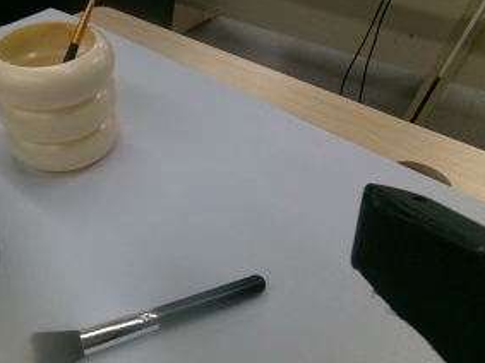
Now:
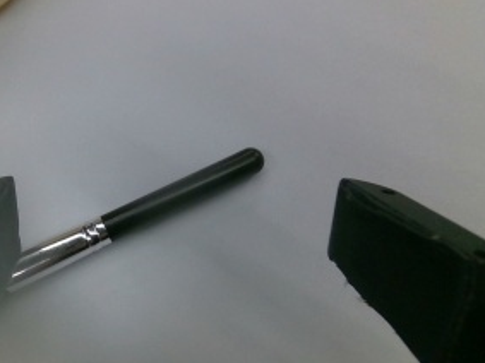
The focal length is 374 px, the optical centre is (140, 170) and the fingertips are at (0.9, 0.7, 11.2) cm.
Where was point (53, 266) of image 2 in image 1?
[116, 339]
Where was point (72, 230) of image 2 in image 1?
[131, 315]
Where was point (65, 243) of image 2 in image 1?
[127, 324]
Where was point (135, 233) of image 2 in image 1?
[174, 325]
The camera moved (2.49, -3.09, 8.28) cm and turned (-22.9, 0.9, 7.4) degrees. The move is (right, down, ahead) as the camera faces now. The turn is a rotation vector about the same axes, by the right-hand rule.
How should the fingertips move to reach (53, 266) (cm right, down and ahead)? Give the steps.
In image 1: (116, 339)
Lens distortion: small
Without the rotation = (116, 339) rotated by (22.9, -0.9, -7.4) degrees = (123, 182)
Shift in y = 182 - 266 = -84 px
Pixels from centre = 182 - 170 = 12 px
Depth = (focal length * move down - pixels from centre * move ahead) / shift = (374 * (-3.09) - 12 * 8.28) / (-84) = (-1155.66 - 99.36) / (-84) = -1255.02 / (-84) = 14.9 cm
Right of the camera = (x - centre x) * depth / focal length = (53 - 140) * 14.9 / 374 = -3.5 cm
Down from the camera = (y - centre y) * depth / focal length = (266 - 170) * 14.9 / 374 = 3.8 cm
From the fingertips = (right, down, depth) - fingertips = (-3.5, 3.8, 14.9) - (0.9, 0.7, 11.2) = (-4.4, 3.1, 3.7) cm
Between the fingers? no
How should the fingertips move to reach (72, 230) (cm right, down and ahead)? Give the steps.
In image 1: (131, 315)
Lens distortion: small
Without the rotation = (131, 315) rotated by (22.9, -0.9, -7.4) degrees = (134, 160)
Shift in y = 160 - 230 = -70 px
Pixels from centre = 160 - 170 = -10 px
Depth = (focal length * move down - pixels from centre * move ahead) / shift = (374 * (-3.09) - (-10) * 8.28) / (-70) = (-1155.66 - (-82.8)) / (-70) = -1072.86 / (-70) = 15.3 cm
Right of the camera = (x - centre x) * depth / focal length = (72 - 140) * 15.3 / 374 = -2.8 cm
Down from the camera = (y - centre y) * depth / focal length = (230 - 170) * 15.3 / 374 = 2.5 cm
From the fingertips = (right, down, depth) - fingertips = (-2.8, 2.5, 15.3) - (0.9, 0.7, 11.2) = (-3.7, 1.8, 4.1) cm
Between the fingers? no
